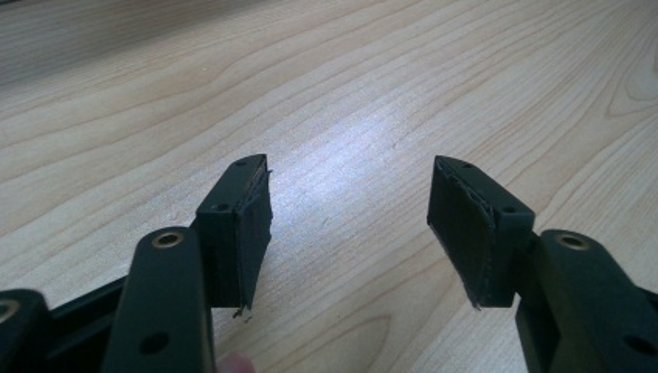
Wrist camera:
Q1. How far is it from pixel (523, 66) over to pixel (551, 283) (cm)?
A1. 17.7

Q2. Figure out whether pixel (335, 149) or pixel (551, 283) is nearer the camera.
A2. pixel (551, 283)

Q3. Find the real distance, not the image one, between pixel (404, 320) and pixel (335, 149). Answer in cm.
A3. 7.3

Q4. Tell me how far into the scene pixel (523, 66) sits, measured from the camera. Answer in cm.
A4. 19.7

Q5. what is distance between pixel (303, 263) and pixel (100, 78)
Answer in cm.
A5. 11.3

Q6. Depth of pixel (100, 78) from the viewer (cm)?
A6. 13.8

Q7. What depth would a depth sensor at the camera report for pixel (303, 263) (cm)?
A7. 12.3

Q8. Range to pixel (404, 320) (cm)?
A8. 12.2

